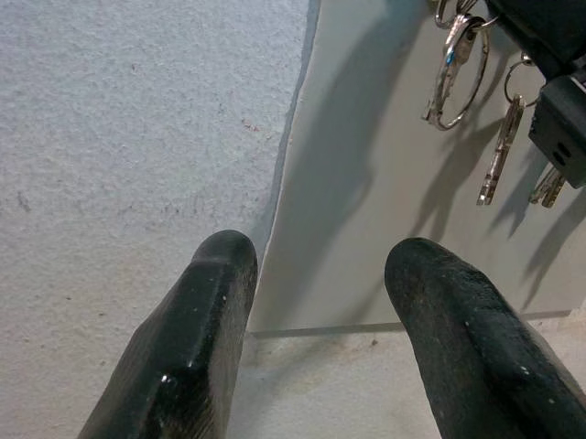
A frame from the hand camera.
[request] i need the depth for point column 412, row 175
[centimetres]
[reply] 18.3 centimetres
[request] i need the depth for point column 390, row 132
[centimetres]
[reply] 16.9 centimetres
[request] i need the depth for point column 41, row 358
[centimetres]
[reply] 16.1 centimetres
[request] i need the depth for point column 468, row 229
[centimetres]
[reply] 21.5 centimetres
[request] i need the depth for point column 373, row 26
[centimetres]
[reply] 14.6 centimetres
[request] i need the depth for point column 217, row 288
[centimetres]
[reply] 6.8 centimetres
